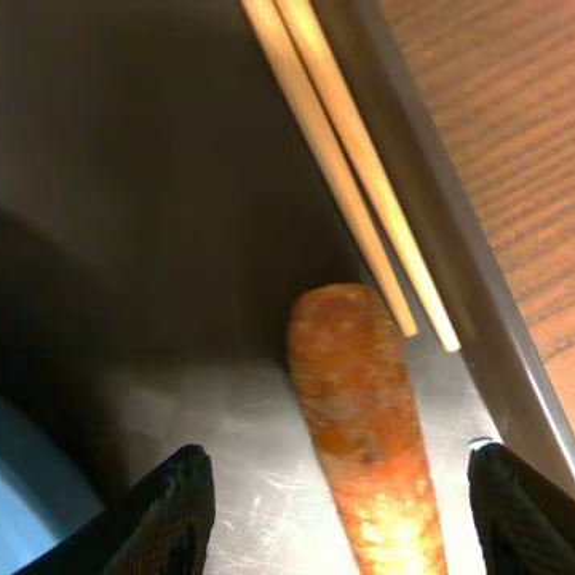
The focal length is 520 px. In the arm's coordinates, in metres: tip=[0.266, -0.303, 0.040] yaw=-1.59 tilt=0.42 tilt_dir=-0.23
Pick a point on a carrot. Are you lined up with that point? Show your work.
Carrot: pixel (345, 345)
Spot straight below the gripper: (324, 436)
Error right in the picture ~ 0.005 m
Error up in the picture ~ 0.020 m
Picture right, in the arm's axes = (cos(yaw), sin(yaw)) = (cos(-1.59), sin(-1.59)) = (-0.019, -1.000)
Picture up, in the arm's axes = (-sin(yaw), cos(yaw)) = (1.000, -0.019)
Move = error right * picture right + error up * picture up = 0.005 * (-0.019, -1.000) + 0.020 * (1.000, -0.019) = (0.020, -0.005) m
New position = tip + move = (0.266, -0.303) + (0.020, -0.005) = (0.286, -0.308) m
Length of the move = sqrt(0.020**2 + (-0.005)**2) = 0.021 m
Lined up (within 0.02 m)? 0.021 >= 0.02, so no
